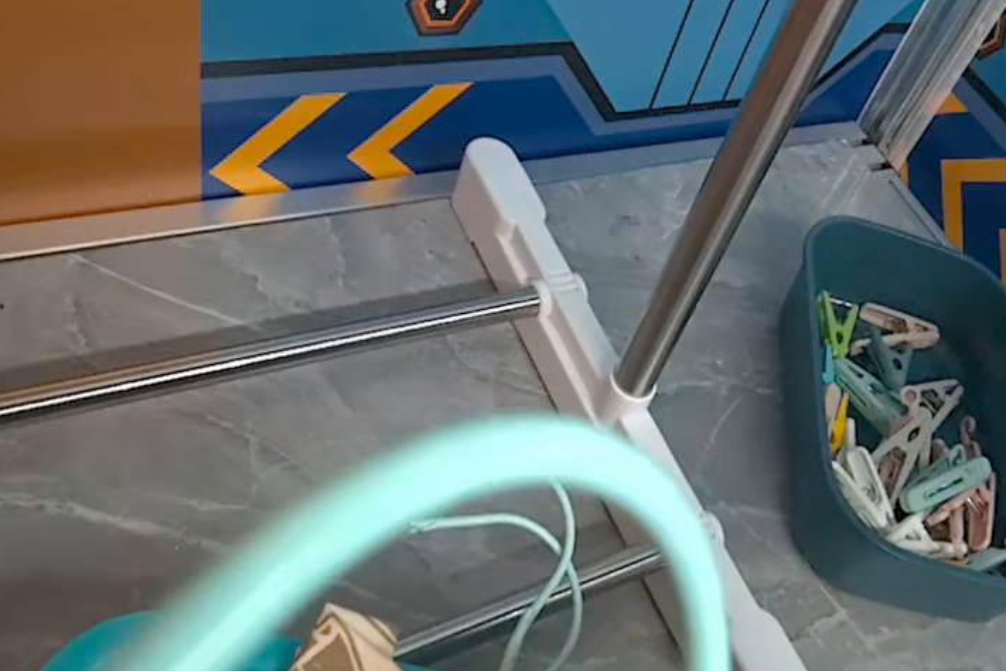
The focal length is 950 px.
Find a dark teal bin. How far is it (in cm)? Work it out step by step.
Position in the image: (866, 262)
Edge pixels: (915, 236), (937, 617)
Apparent size = √((937 - 915)² + (617 - 236)²) = 382 px
Physical size ≈ 25.1 cm
Depth = focal length · physical size / apparent size = 950 · 25.1 / 382 = 62.4 cm
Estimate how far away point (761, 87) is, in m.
0.37
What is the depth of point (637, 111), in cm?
72.6
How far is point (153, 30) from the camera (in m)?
0.48
